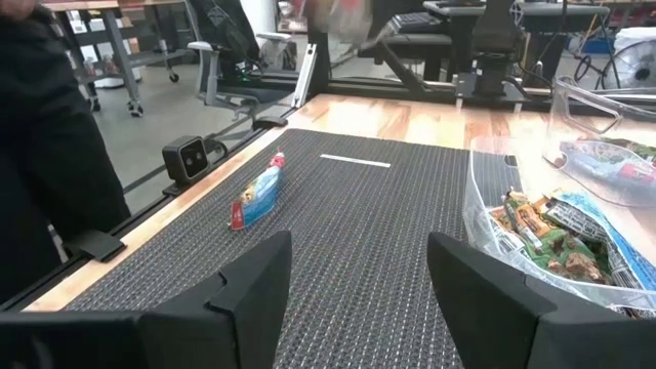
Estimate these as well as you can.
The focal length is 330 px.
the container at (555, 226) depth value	266 millimetres
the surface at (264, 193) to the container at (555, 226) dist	265 millimetres
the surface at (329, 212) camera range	368 millimetres
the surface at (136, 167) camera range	2208 millimetres
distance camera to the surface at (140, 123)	2905 millimetres
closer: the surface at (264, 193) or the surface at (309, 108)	The surface at (264, 193)
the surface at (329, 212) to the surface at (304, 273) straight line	93 millimetres
